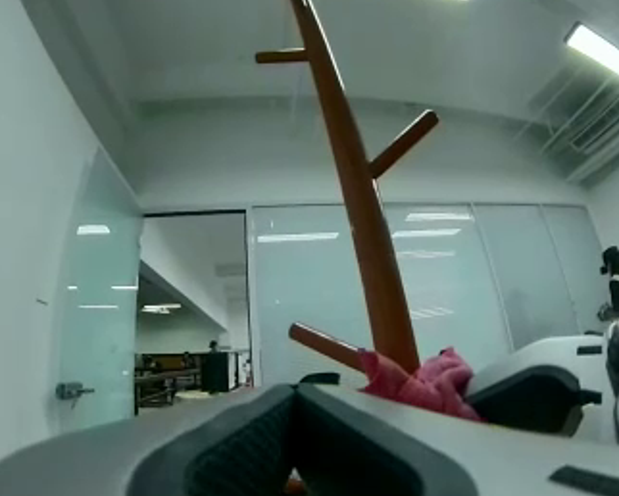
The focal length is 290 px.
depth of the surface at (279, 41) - 1.70 m.
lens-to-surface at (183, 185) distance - 2.02 m.
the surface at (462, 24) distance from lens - 1.61 m.
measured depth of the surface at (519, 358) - 0.16 m.
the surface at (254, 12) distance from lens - 1.49 m.
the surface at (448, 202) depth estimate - 2.23 m.
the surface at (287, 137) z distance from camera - 2.29 m.
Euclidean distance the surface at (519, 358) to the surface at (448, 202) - 2.34 m.
